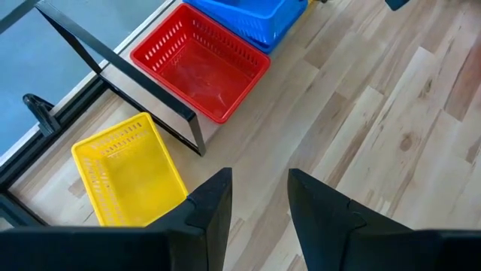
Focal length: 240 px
What about the loose yellow basket at (128, 173), within 52 cm of the jaw tips? Yes or no?
Answer:
Yes.
